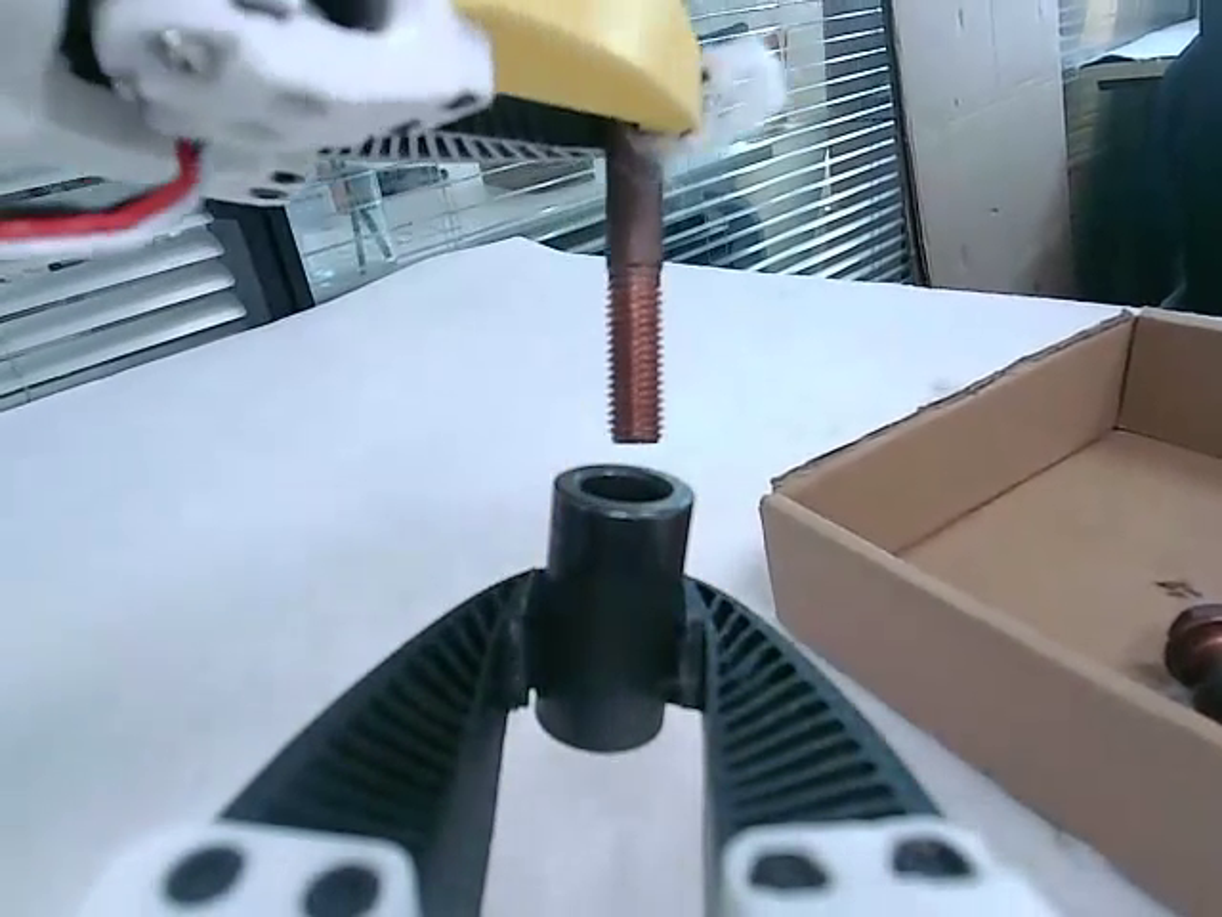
- how long the black sleeve located at column 615, row 602 is? Tell me briefly.
- Around 40mm long.
- Find the distance between the black sleeve located at column 615, row 602 and the camera. Answer in a sentence.
- The black sleeve located at column 615, row 602 sits about 112mm away.
- how wide the black sleeve located at column 615, row 602 is? Tell me briefly.
- 22mm or so.
